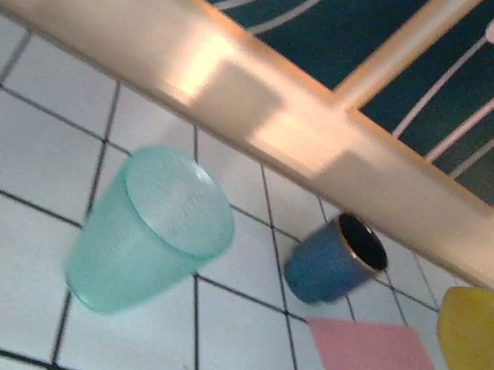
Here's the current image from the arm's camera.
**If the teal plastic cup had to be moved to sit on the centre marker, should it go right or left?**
right

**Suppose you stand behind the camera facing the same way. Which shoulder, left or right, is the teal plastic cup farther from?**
right

